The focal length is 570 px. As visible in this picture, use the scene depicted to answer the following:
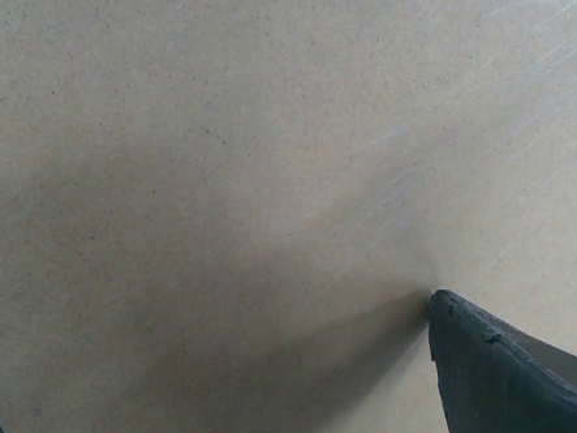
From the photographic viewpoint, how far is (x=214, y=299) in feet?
0.37

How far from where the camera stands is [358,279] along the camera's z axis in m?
0.13

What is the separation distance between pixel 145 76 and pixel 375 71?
5.2 centimetres

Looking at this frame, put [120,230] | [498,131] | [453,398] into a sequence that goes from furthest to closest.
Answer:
[498,131] > [453,398] > [120,230]

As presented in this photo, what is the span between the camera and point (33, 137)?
91 millimetres

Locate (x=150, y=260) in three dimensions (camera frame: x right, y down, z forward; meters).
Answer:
(-0.026, 0.008, 0.105)

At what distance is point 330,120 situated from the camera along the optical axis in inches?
4.80

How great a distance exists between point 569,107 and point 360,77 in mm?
73

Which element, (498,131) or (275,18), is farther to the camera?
(498,131)

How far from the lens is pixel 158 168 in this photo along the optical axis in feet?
0.34

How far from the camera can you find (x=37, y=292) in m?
0.10

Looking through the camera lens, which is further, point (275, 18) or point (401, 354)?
point (401, 354)

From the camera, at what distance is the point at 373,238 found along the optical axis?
133mm

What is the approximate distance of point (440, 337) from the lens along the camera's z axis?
0.444ft

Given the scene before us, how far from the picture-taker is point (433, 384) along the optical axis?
0.15m

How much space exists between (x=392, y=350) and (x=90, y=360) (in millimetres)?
76

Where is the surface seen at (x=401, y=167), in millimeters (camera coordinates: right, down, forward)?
(27, -11, 134)

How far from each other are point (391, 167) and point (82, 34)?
0.238 feet

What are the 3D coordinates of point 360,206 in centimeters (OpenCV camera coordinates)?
(1.6, -0.2, 13.0)

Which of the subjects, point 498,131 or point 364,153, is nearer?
point 364,153

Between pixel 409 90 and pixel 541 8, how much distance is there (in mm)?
47

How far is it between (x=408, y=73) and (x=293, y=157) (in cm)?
3.5

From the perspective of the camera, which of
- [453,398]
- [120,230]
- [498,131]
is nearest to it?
[120,230]
